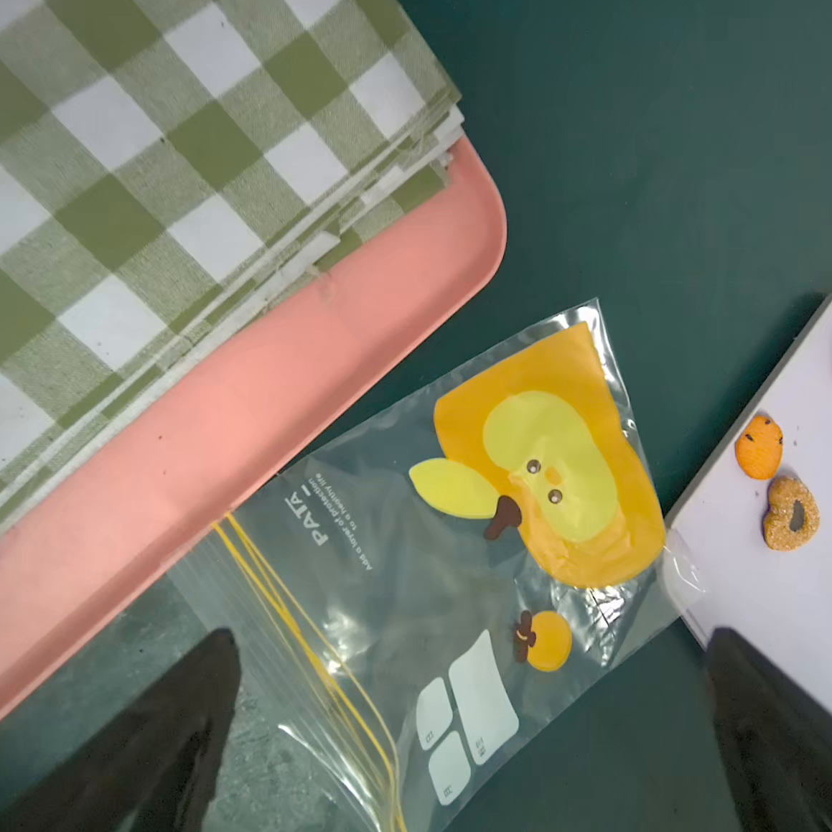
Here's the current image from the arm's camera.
approach-axis distance from fingertips to the folded green checked cloth near (47, 195) (centimeters) = 10.4
the folded green checked cloth near (47, 195) horizontal side vs hand = left
the folded green checked cloth near (47, 195) vert. offset from the gripper's centerline, wrist cam (centimeters; use signs: + is up) = 6.9
side shift to align with the pink tray near (308, 389) (centimeters; positive means right) = -6.8
the brown heart near (792, 513) offset left or right of the fingertips (centimeters; count right as positive) = 22.5
the bag near (459, 568) offset left or right of the fingertips (centimeters; positive means right) = -0.5
the brown heart near (792, 513) depth from viewpoint (centimeters) = 33.6
